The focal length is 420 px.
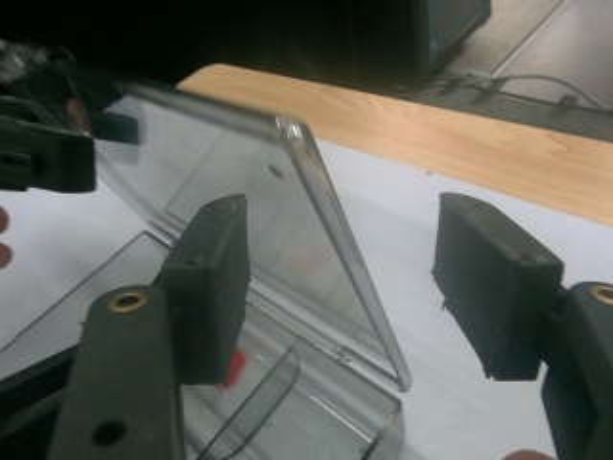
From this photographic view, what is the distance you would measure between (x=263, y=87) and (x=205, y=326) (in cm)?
45.0

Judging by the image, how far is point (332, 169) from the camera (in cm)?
32.2

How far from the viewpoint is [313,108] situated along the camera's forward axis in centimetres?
42.9

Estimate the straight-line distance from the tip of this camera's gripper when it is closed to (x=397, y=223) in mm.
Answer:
163

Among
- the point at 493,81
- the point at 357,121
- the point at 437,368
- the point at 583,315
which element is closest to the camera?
the point at 583,315

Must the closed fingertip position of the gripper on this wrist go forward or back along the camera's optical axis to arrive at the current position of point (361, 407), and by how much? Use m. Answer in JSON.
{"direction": "forward", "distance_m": 0.081}

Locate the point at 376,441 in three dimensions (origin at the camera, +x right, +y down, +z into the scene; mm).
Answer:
(24, 72, 142)

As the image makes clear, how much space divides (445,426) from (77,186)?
18.5cm

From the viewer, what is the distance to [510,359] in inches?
2.98

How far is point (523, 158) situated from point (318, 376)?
22.7cm

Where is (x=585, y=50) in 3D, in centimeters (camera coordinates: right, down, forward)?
(106.5, -68.5, 155.9)

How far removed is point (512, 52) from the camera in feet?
5.499

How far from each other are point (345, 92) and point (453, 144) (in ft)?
0.467

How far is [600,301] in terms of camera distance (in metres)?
0.067

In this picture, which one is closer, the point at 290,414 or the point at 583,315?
the point at 583,315

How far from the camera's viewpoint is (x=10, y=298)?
31.0 centimetres

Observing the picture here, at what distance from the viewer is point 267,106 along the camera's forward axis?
45.3cm

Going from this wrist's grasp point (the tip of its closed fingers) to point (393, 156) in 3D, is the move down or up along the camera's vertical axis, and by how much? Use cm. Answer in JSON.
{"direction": "up", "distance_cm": 6.9}

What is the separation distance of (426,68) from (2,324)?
1.482m

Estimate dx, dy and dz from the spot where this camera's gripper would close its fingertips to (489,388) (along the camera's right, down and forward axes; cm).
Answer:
(7.2, 6.5, 7.4)

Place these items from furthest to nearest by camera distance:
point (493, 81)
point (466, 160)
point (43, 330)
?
point (493, 81)
point (466, 160)
point (43, 330)

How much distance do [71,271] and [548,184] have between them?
35.2 centimetres

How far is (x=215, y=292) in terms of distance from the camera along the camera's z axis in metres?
0.075

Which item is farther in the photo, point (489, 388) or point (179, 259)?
point (489, 388)

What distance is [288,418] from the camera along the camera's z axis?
19.9 centimetres

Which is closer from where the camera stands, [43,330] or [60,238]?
[43,330]

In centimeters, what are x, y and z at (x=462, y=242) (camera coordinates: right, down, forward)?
(3.4, 0.3, 8.9)
